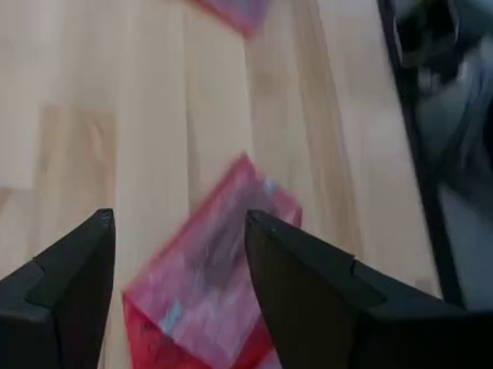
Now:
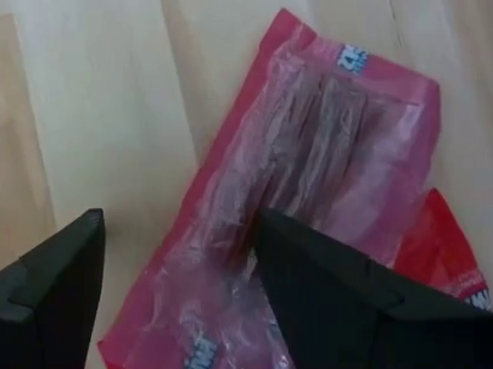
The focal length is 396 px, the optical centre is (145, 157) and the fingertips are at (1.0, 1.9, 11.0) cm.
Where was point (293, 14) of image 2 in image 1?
[247, 155]
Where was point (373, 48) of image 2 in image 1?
[279, 182]
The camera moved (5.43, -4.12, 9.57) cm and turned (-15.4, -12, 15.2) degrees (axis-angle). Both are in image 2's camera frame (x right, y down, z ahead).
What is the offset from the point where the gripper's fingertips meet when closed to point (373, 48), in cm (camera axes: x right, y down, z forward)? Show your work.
Match in image 1: (279, 182)
Lens distortion: small, but the parallax is too slight for a reliable depth
Estimated depth ≈ 12.2 cm
Right of the camera = (x − centre x) × depth / focal length = (373 − 145) × 12.2 / 396 = 7.0 cm
Down from the camera = (y − centre y) × depth / focal length = (48 − 157) × 12.2 / 396 = -3.4 cm
From the fingertips = (right, down, depth) − fingertips = (7.0, -3.4, 12.2) − (1.0, 1.9, 11.0) = (6.0, -5.3, 1.2) cm
Is that point where the fingertips would close? no
